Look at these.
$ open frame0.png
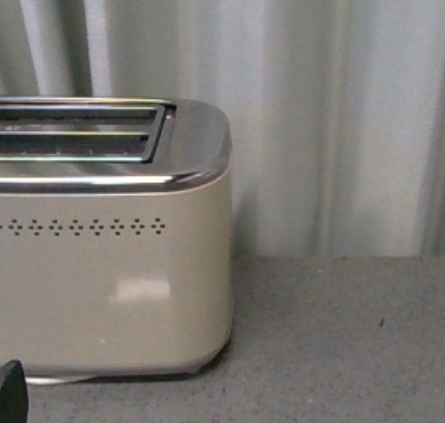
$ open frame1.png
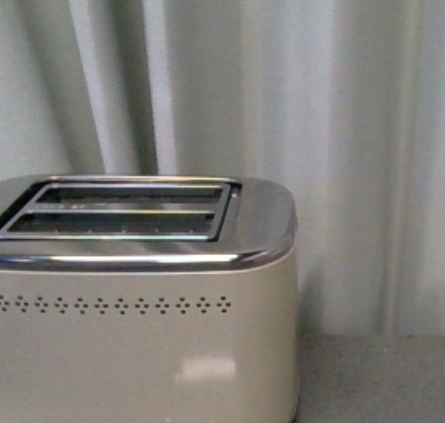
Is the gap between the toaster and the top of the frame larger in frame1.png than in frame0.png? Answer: yes
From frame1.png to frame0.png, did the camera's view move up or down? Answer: down
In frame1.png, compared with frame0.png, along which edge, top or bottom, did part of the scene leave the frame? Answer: bottom
